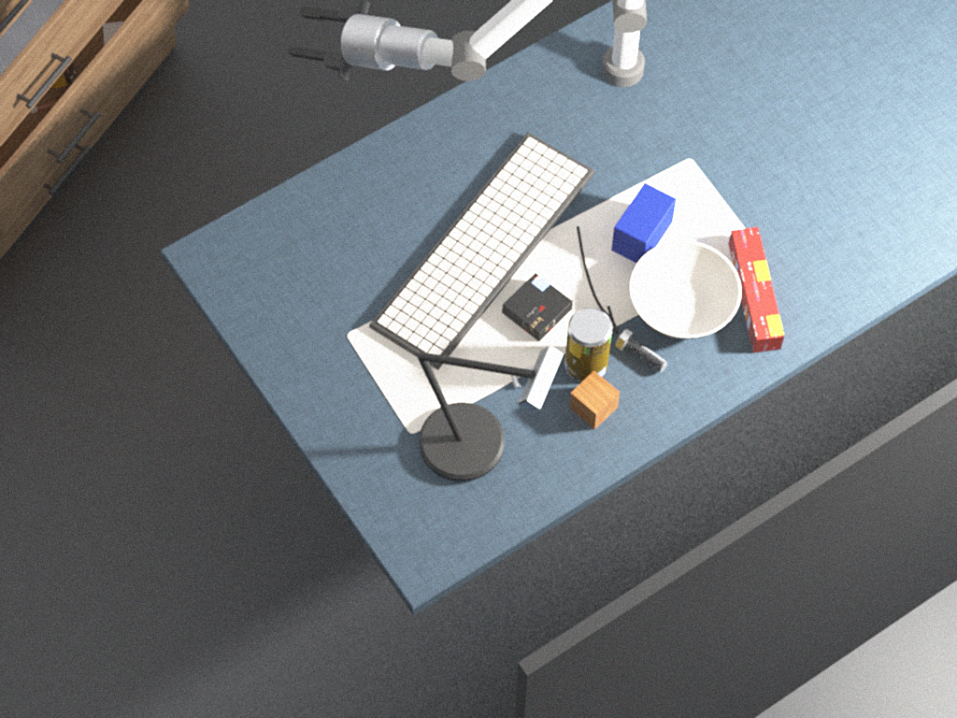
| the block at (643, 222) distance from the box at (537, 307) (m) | 0.21 |
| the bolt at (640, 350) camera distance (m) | 3.18 |
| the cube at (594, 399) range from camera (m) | 3.11 |
